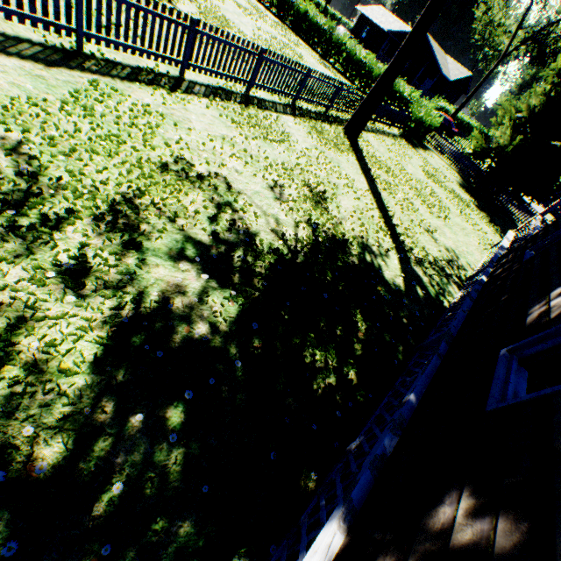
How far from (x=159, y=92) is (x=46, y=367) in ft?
22.6

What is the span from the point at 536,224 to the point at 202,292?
1126cm

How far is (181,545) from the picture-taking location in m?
2.34

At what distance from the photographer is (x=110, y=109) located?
5477mm

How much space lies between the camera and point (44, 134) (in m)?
4.31

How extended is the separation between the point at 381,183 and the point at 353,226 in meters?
4.31

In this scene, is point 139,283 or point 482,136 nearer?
point 139,283

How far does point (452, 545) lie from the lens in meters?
1.38

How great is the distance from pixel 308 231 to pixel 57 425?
16.9 ft

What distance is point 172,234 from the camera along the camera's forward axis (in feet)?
14.2

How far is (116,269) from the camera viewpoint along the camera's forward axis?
3545 millimetres

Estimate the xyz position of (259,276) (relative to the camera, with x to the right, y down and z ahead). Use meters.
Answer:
(-0.36, -0.07, 4.67)

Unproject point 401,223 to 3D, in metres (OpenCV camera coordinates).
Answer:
(3.97, -1.85, 9.16)

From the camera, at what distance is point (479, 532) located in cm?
134

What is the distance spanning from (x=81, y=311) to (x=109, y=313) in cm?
26

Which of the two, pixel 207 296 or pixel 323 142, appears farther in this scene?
pixel 323 142

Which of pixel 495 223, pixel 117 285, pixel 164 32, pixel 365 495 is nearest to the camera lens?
pixel 365 495

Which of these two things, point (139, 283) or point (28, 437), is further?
point (139, 283)

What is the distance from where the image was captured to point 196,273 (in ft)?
13.5

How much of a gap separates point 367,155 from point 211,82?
699 cm

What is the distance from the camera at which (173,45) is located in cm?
732

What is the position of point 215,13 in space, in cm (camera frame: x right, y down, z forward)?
(-344, -1407, 1478)

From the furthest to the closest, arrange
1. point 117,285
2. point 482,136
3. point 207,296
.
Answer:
1. point 482,136
2. point 207,296
3. point 117,285
